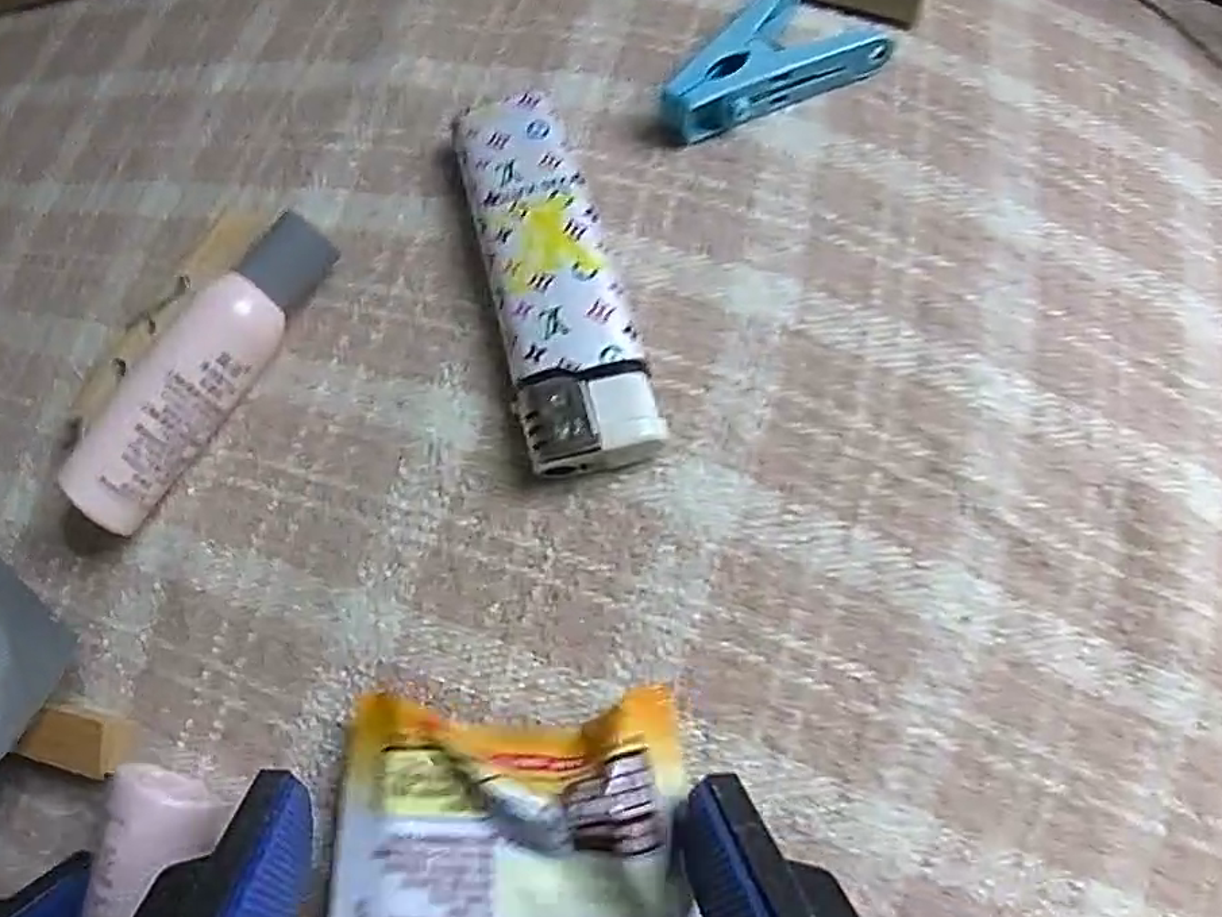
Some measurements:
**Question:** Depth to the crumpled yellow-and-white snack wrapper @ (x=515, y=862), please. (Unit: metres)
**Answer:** Relative to the camera, the crumpled yellow-and-white snack wrapper @ (x=515, y=862) sits at a depth of 0.127 m.

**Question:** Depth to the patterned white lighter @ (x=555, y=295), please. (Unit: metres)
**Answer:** Relative to the camera, the patterned white lighter @ (x=555, y=295) sits at a depth of 0.141 m.

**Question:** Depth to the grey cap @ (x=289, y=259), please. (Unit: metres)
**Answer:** Relative to the camera, the grey cap @ (x=289, y=259) sits at a depth of 0.158 m.

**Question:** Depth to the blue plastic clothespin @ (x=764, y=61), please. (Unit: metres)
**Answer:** Relative to the camera, the blue plastic clothespin @ (x=764, y=61) sits at a depth of 0.140 m.

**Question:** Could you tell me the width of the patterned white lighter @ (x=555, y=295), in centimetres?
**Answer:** Edge to edge, the patterned white lighter @ (x=555, y=295) spans 2.3 cm.

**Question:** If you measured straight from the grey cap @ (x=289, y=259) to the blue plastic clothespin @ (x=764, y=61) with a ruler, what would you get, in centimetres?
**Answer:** The straight-line distance between the grey cap @ (x=289, y=259) and the blue plastic clothespin @ (x=764, y=61) is 10.6 cm.

